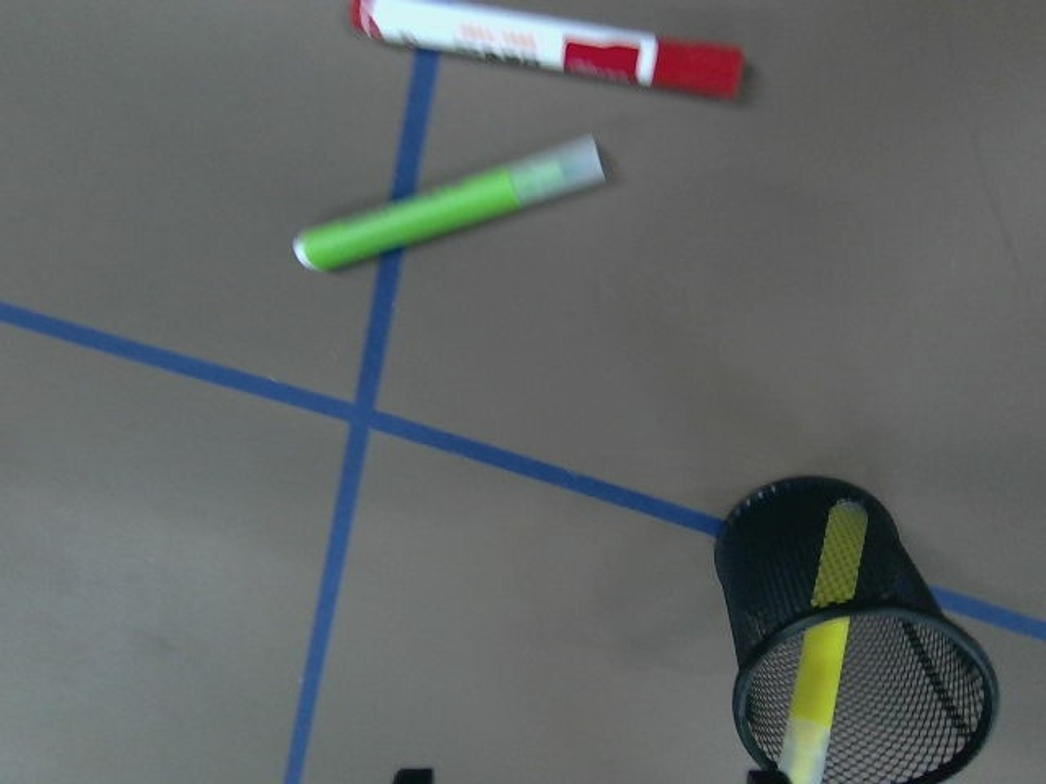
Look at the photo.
How long is the lime green pen at its longest point? Roughly is fine. Say it as you would aloud.
Thirteen centimetres.

camera to the lime green pen distance pls
Roughly is fine. Say it as you would aloud.
Twenty-nine centimetres.

